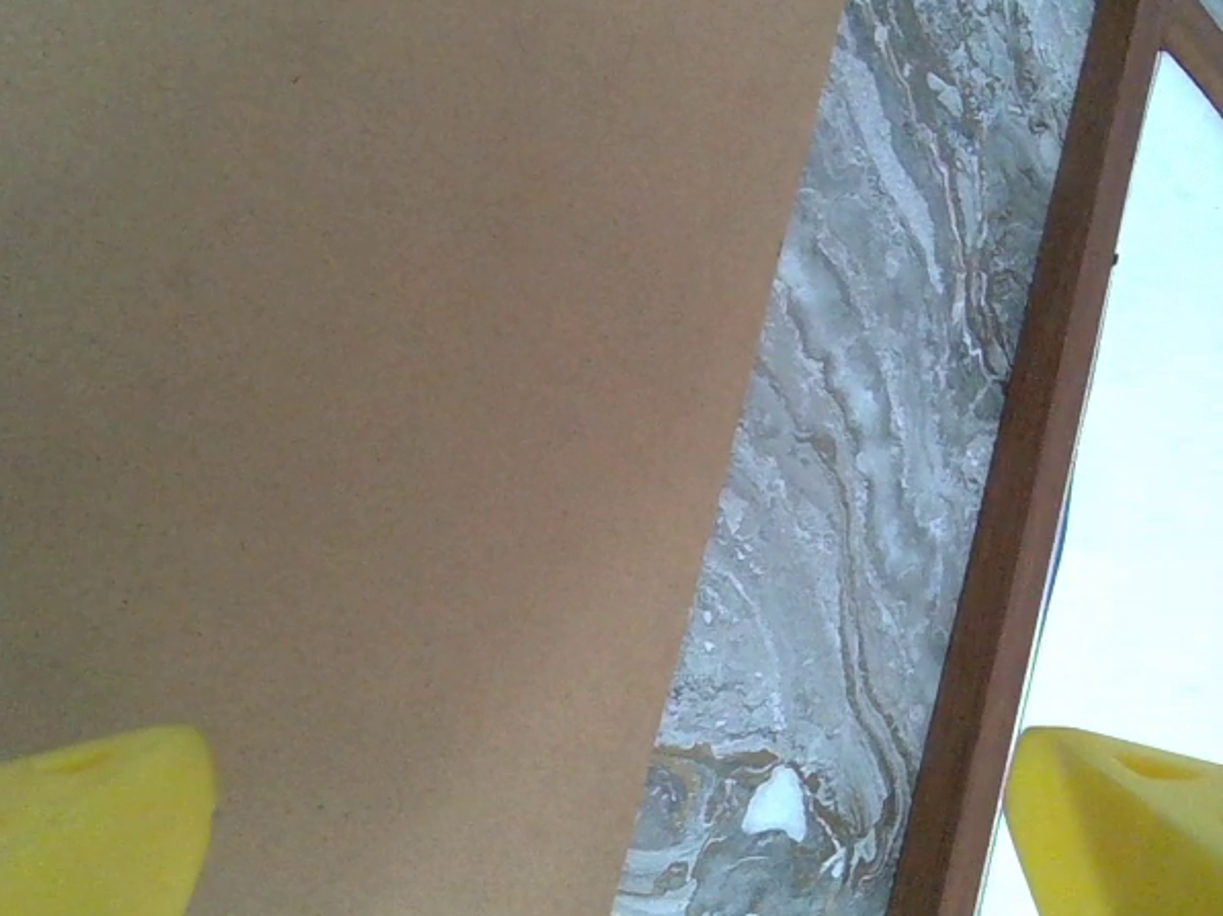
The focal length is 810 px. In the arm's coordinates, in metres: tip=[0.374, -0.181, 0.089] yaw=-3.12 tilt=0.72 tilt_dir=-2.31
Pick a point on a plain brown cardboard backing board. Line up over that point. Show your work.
Plain brown cardboard backing board: at (349, 294)
Going straight down, the gripper lands at: (416, 669)
Gap right in the picture ≈ -0.014 m
Gap up in the picture ≈ 0.070 m
Picture right, in the arm's axes = (cos(yaw), sin(yaw)) = (cos(-3.12), sin(-3.12)) = (-1.000, -0.022)
Picture up, in the arm's axes = (-sin(yaw), cos(yaw)) = (0.022, -1.000)
Move = gap right × picture right + gap up × picture up = -0.014 × (-1.000, -0.022) + 0.070 × (0.022, -1.000) = (0.016, -0.070) m
Goal = tip + move = (0.374, -0.181) + (0.016, -0.070) = (0.390, -0.251) m
Distance to move = √(0.016² + (-0.070)²) = 0.072 m
Lined up already (within 0.02 m)? 0.072 ≥ 0.02, so no
